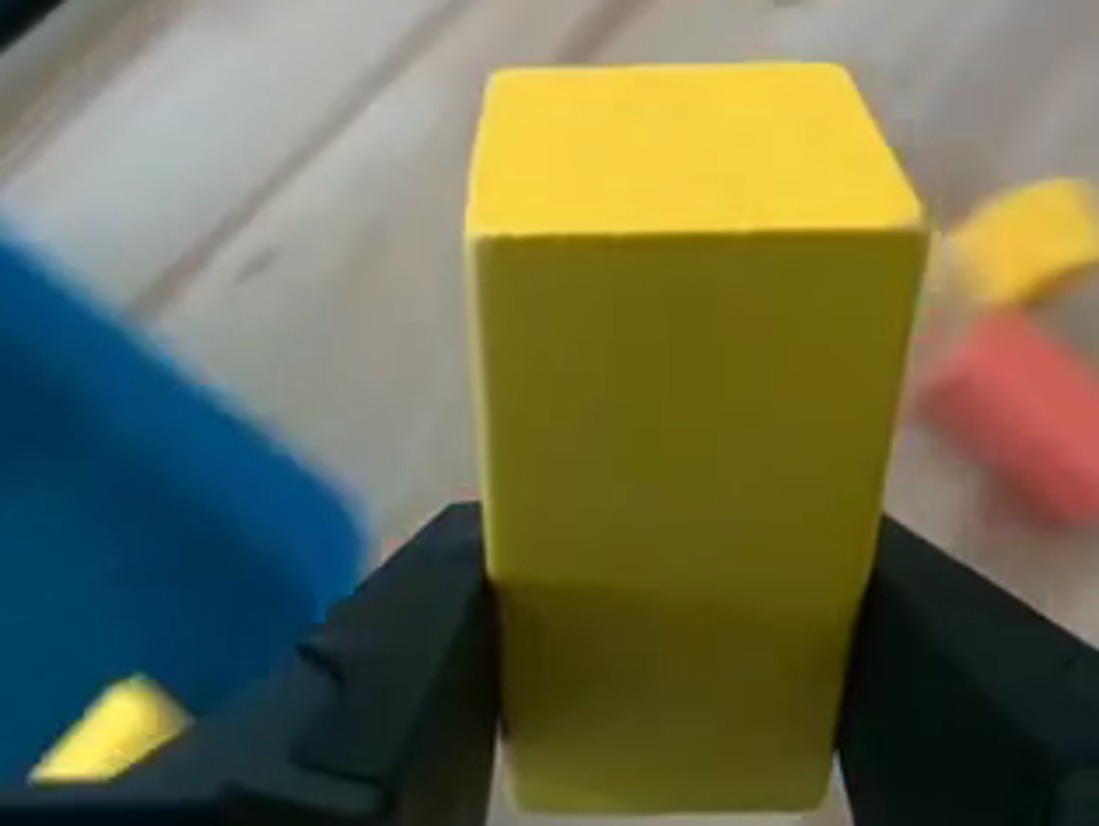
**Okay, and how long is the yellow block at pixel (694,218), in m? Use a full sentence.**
At full length, the yellow block at pixel (694,218) measures close to 0.062 metres.

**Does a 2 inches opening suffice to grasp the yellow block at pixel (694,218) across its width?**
yes

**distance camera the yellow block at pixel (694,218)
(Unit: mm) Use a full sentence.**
Relative to the camera, the yellow block at pixel (694,218) sits at a depth of 71 millimetres.

